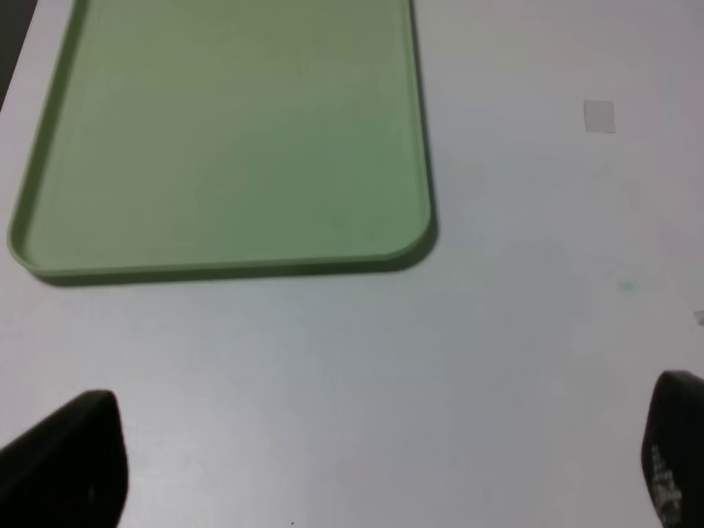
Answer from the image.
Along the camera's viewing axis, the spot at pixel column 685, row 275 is 400 mm out.
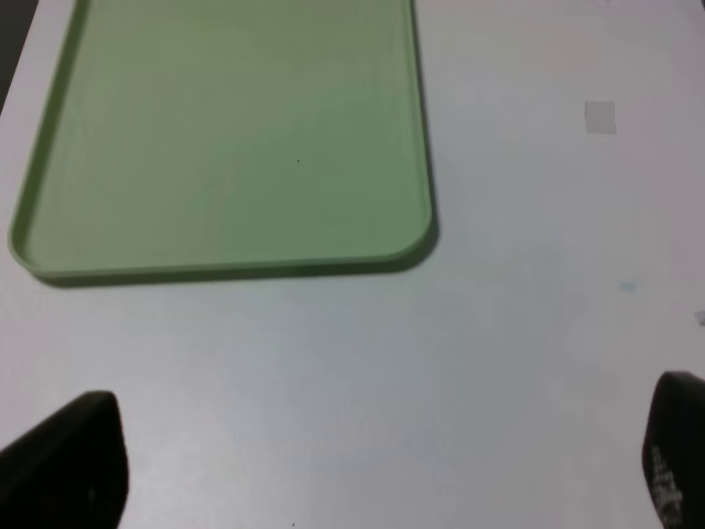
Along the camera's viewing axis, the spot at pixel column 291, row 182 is 453 mm out.
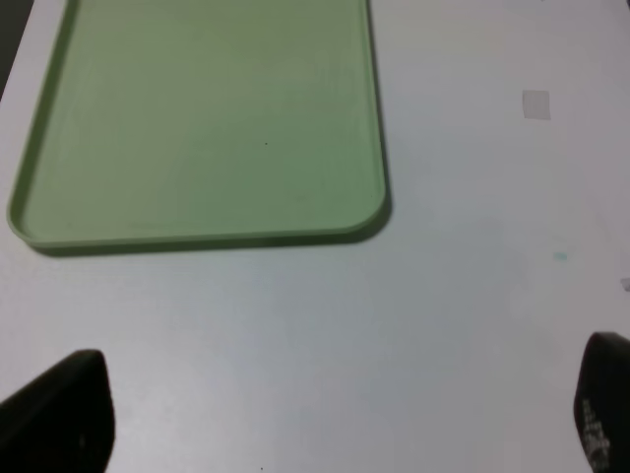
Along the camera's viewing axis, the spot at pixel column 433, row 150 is 457 mm out.
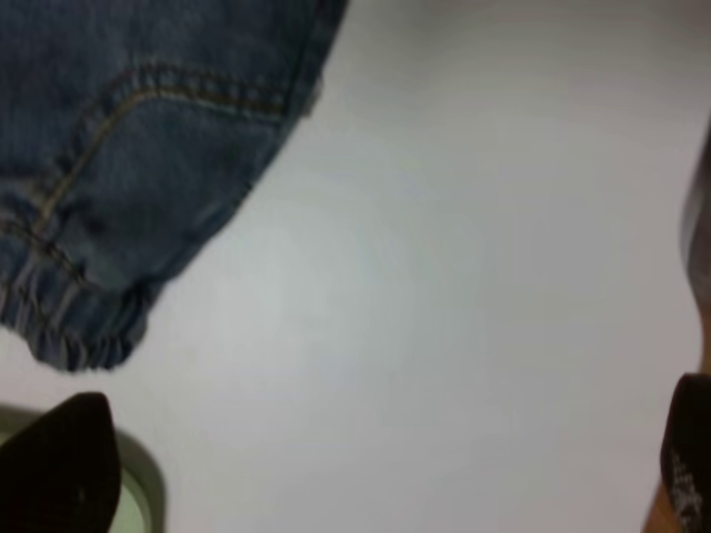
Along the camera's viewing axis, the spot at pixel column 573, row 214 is 227 mm out.
